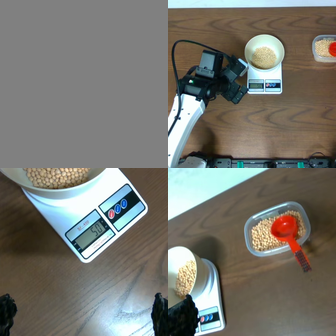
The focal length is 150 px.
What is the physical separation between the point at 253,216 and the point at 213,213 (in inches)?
9.17

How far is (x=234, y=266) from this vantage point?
0.466 m

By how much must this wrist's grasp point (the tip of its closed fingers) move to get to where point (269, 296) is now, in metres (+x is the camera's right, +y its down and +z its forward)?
(0.038, 0.081, 0.300)

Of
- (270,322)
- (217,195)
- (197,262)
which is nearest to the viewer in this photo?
(270,322)

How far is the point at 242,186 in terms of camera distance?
55.0cm

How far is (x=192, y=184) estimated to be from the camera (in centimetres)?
53.5

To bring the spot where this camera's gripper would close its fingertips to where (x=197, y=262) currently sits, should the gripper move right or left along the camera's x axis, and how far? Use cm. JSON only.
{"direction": "left", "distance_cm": 14.8}

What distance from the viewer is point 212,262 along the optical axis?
0.507 m

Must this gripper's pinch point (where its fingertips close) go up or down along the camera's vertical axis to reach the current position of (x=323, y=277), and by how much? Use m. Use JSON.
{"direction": "down", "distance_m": 0.027}

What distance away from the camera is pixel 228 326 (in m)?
0.418

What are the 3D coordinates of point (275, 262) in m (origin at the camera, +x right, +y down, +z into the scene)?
(0.067, 0.029, 0.413)

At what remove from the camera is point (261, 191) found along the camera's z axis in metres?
0.507

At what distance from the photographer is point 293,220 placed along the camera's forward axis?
13.92 inches

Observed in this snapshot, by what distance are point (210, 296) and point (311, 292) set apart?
27.6cm

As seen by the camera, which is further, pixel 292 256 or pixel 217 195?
pixel 217 195

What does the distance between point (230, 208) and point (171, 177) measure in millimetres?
202

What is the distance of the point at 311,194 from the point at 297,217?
0.390 ft

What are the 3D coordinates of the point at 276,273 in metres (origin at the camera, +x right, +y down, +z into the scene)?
(0.068, 0.057, 0.403)

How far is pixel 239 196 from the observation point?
544 millimetres

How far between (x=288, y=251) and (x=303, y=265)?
0.356ft

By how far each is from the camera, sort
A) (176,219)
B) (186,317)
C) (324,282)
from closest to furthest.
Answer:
(186,317) < (324,282) < (176,219)

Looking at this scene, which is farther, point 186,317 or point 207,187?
point 207,187

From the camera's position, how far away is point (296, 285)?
1.222ft

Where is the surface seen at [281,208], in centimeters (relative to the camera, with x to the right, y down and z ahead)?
(7.5, -11.1, 37.8)

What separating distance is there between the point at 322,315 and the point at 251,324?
0.176 meters

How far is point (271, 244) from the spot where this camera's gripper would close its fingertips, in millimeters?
294

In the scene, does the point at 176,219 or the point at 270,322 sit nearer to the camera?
the point at 270,322
